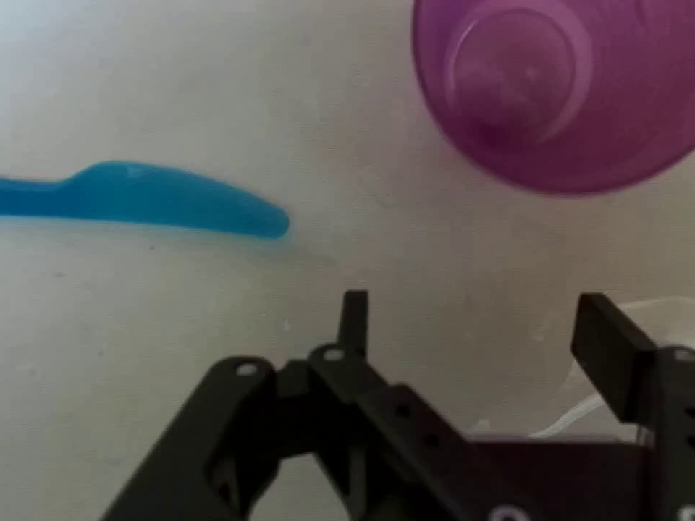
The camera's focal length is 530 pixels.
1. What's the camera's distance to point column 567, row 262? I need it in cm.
19.8 centimeters.
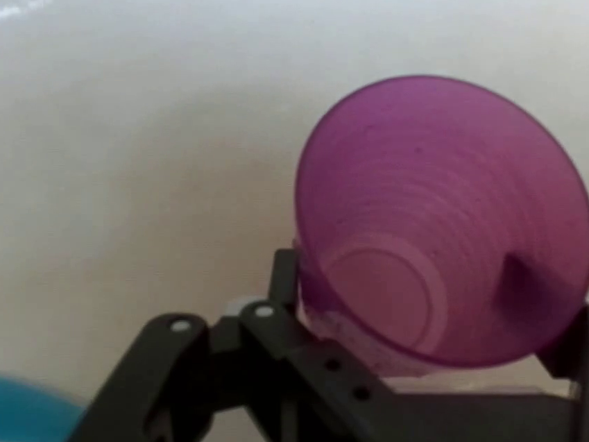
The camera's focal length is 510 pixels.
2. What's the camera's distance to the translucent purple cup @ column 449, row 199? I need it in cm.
17.1 centimeters.
